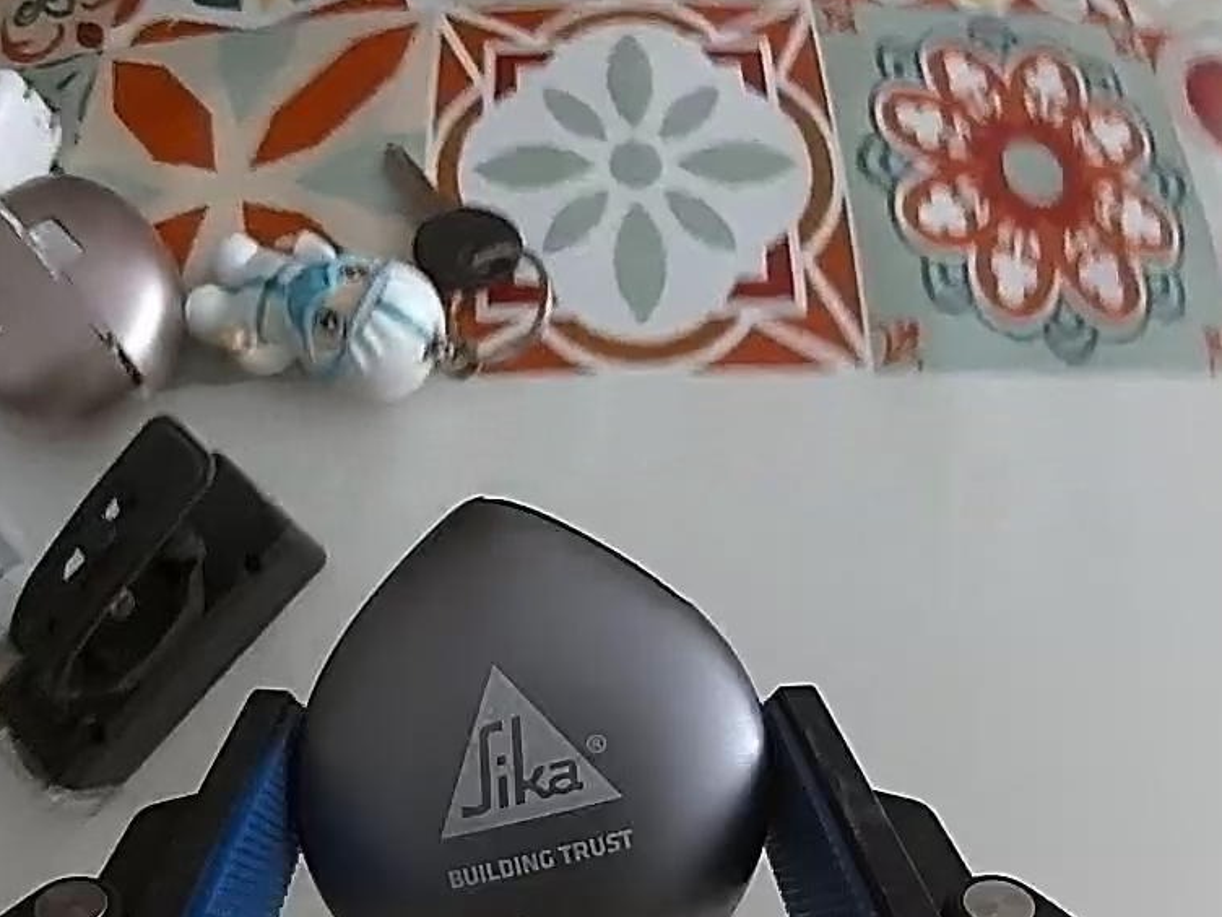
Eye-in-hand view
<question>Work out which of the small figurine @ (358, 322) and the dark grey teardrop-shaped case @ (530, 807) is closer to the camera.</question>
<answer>the dark grey teardrop-shaped case</answer>
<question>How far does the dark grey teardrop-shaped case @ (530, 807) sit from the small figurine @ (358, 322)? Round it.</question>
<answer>10 cm</answer>
